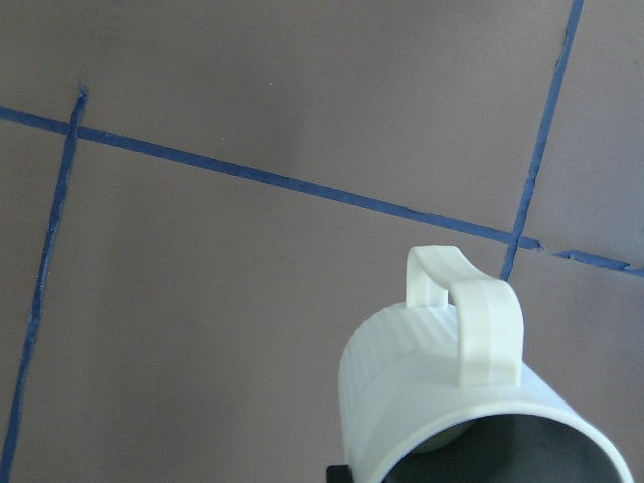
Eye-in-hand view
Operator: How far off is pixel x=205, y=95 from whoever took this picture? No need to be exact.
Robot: 39 cm.
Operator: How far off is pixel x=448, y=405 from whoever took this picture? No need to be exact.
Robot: 13 cm.
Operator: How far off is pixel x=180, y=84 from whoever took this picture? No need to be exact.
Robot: 39 cm.
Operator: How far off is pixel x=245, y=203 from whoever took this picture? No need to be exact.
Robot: 41 cm.
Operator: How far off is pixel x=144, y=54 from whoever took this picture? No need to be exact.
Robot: 38 cm.
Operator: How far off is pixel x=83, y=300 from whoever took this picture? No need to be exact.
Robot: 40 cm.
